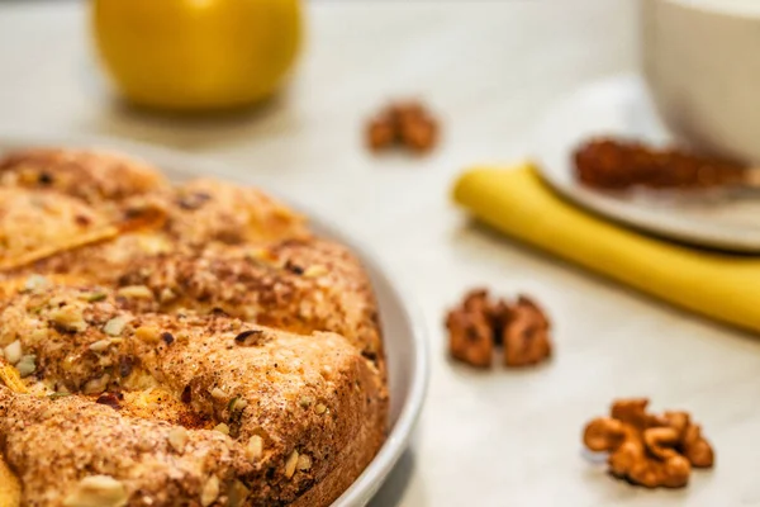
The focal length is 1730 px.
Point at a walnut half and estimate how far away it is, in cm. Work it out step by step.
Location: (649, 445)
Edge pixels: (585, 427), (713, 462)
Size in the image = sqrt((713 - 585)**2 + (462 - 427)**2) = 133 px
True size ~ 3.0 cm
Depth = focal length * true size / size in the image = 1730 * 3.0 / 133 = 39.0 cm
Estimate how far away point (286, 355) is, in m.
0.353
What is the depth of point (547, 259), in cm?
48.5
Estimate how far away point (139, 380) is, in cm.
35.2
